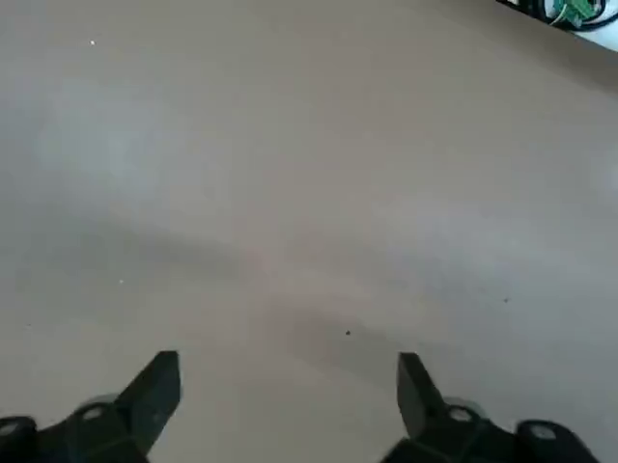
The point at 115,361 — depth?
12.0 inches

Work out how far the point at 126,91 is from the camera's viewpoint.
11.3 inches

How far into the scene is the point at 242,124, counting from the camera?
11.6 inches

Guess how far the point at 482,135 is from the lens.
12.2 inches

